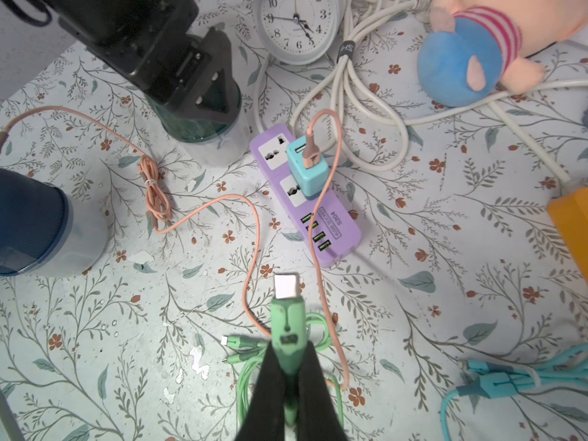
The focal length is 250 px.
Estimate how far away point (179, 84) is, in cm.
18.8
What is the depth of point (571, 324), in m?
0.217
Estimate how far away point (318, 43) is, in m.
0.321
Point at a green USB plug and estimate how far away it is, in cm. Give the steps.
Position in the image: (286, 317)
Edges: (270, 330), (306, 327)
Span in pixels = √((306 − 270)² + (330 − 327)²) = 36 px
True span ≈ 1.1 cm
Depth = focal length × true span / span in pixels = 250 × 1.1 / 36 = 7.6 cm
